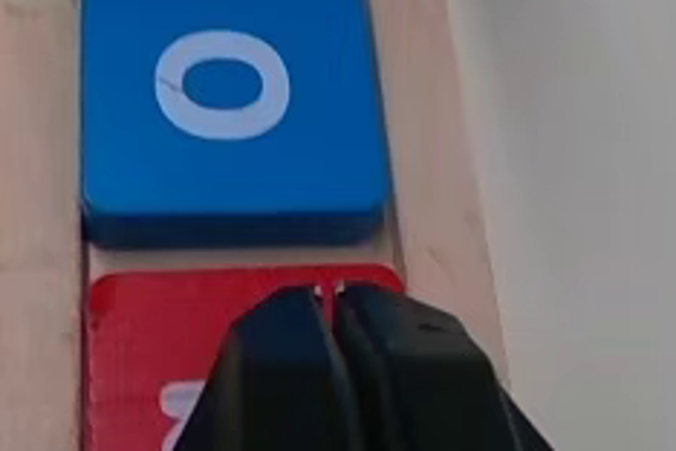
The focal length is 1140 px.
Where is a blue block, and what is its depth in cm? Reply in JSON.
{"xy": [235, 122], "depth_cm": 12.1}
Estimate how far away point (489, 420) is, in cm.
7.2
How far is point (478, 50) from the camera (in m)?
0.142
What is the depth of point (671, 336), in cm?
12.9
